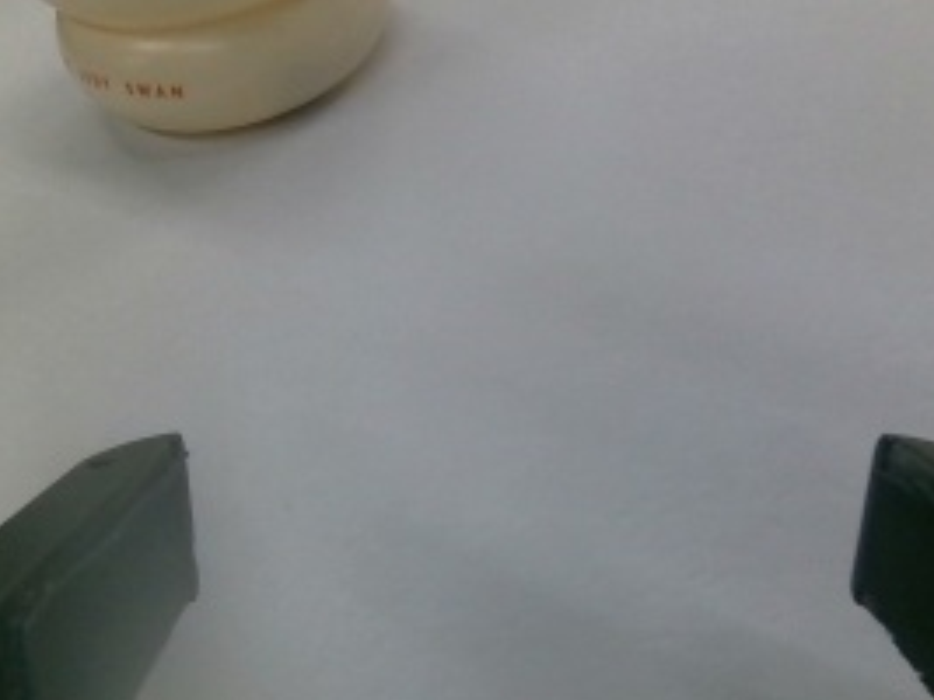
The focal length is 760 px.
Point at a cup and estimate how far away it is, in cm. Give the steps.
Pixel: (222, 64)
Edge pixels: (68, 64), (358, 64)
Apparent size = 358 - 68 = 290 px
True size ≈ 8.2 cm
Depth = focal length · true size / apparent size = 760 · 8.2 / 290 = 21.5 cm
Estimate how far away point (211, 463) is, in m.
0.16
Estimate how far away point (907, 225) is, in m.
0.17
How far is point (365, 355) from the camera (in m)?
0.17
